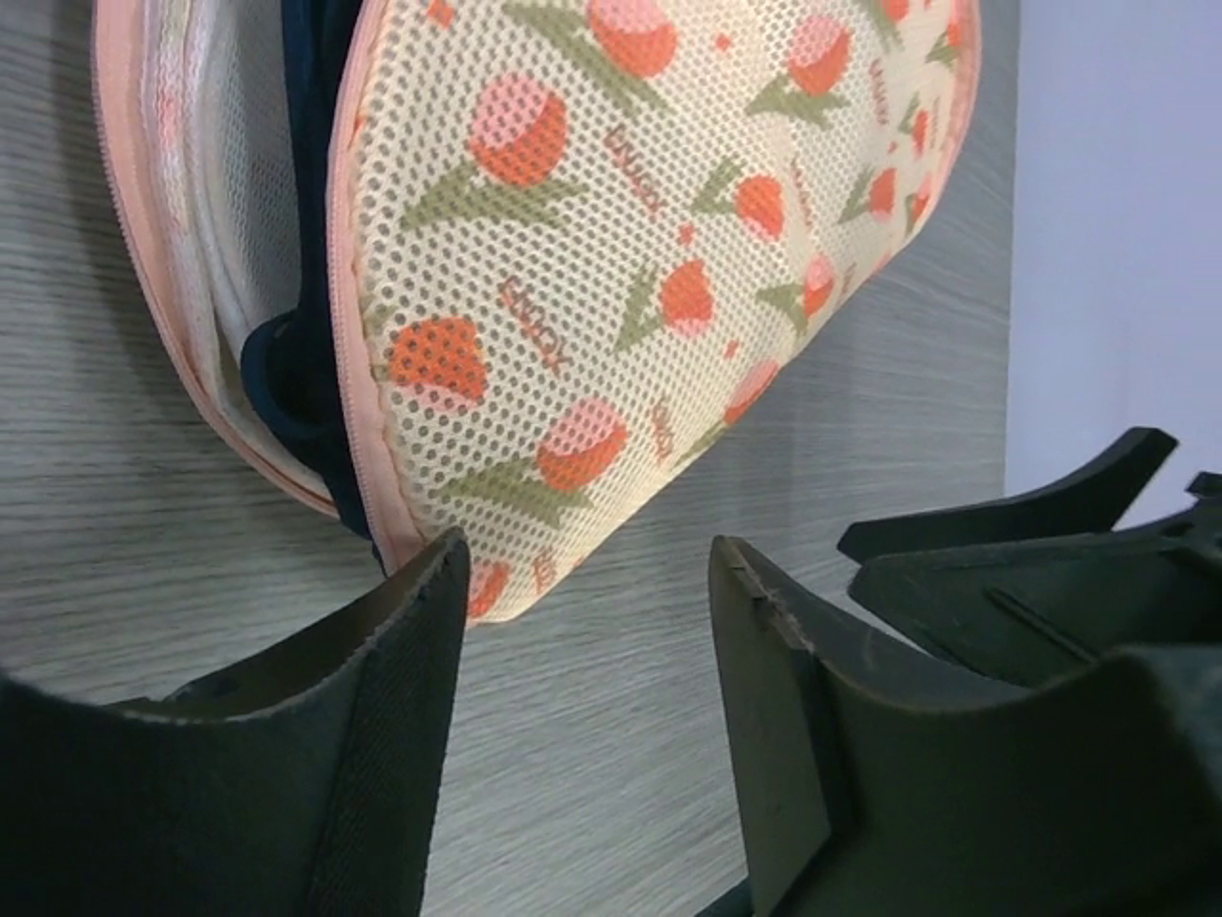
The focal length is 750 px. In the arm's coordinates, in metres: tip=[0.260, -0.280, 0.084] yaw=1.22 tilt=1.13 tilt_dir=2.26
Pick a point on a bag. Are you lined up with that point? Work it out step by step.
Bag: at (604, 209)
Spot straight below the gripper: (523, 547)
Error right in the picture: about 0.016 m
Error up in the picture: about 0.076 m
Picture right, in the arm's axes = (cos(yaw), sin(yaw)) = (cos(1.22), sin(1.22)) = (0.344, 0.939)
Picture up, in the arm's axes = (-sin(yaw), cos(yaw)) = (-0.939, 0.344)
Move = error right * picture right + error up * picture up = 0.016 * (0.344, 0.939) + 0.076 * (-0.939, 0.344) = (-0.066, 0.041) m
Target = tip + move = (0.260, -0.280) + (-0.066, 0.041) = (0.194, -0.239) m
Distance to move = sqrt((-0.066)^2 + 0.041^2) = 0.078 m
Lined up (within 0.02 m)? 0.078 >= 0.02, so no
